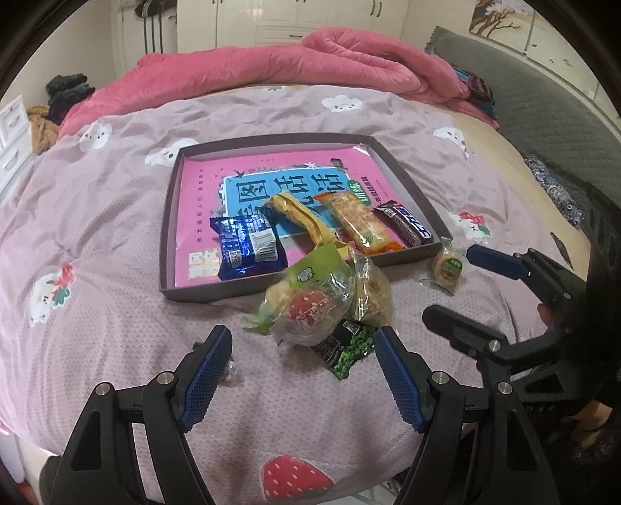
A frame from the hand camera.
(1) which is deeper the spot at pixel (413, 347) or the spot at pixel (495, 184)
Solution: spot at pixel (495, 184)
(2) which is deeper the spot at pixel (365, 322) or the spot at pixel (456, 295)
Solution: spot at pixel (456, 295)
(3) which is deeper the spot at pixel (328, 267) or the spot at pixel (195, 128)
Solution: spot at pixel (195, 128)
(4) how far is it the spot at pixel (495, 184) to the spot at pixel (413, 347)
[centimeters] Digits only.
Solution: 45.1
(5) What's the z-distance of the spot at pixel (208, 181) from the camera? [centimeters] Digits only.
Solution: 27.9
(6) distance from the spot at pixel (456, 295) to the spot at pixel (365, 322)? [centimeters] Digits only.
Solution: 13.7
